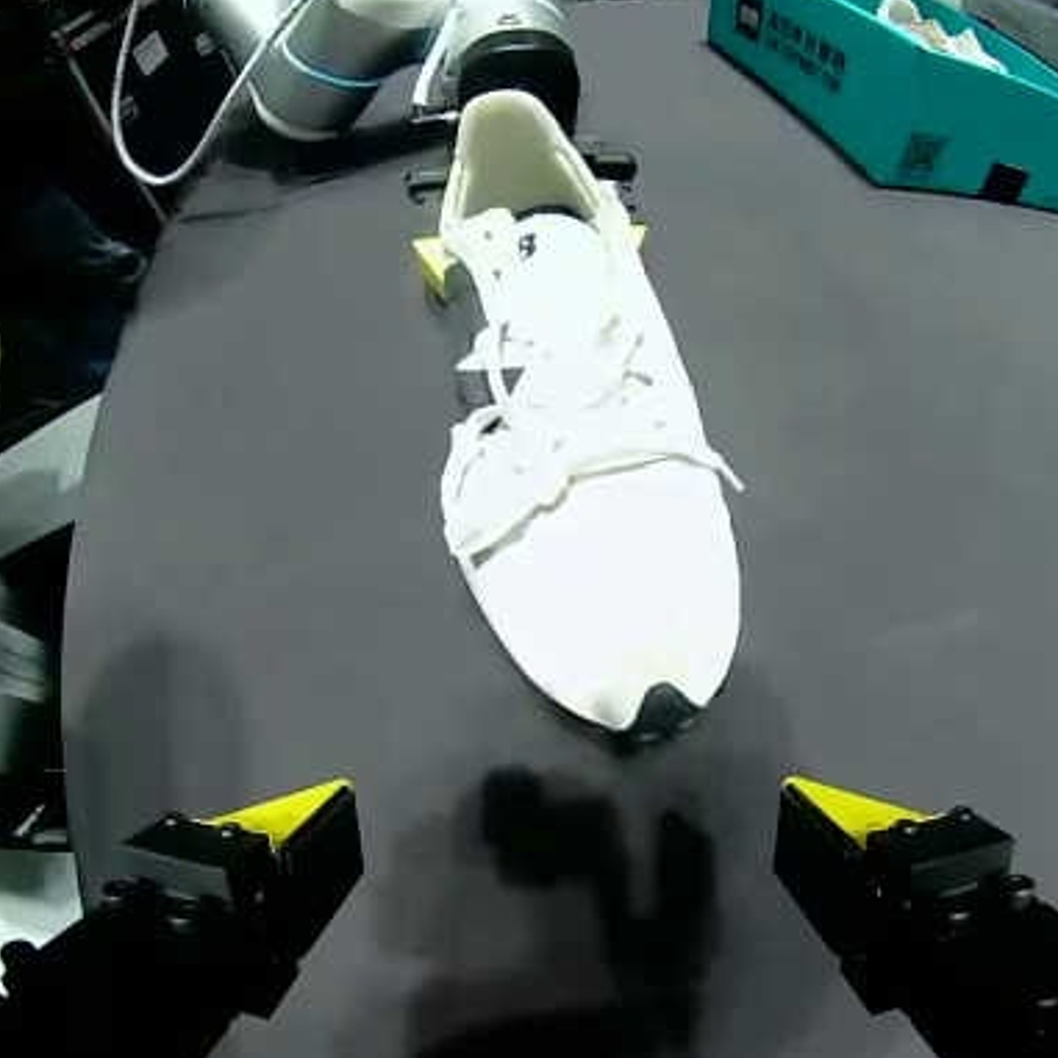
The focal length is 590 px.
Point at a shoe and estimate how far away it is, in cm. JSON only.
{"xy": [590, 537], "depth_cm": 19.1}
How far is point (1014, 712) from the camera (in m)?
0.214
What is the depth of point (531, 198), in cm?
24.6
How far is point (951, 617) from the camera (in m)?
0.233
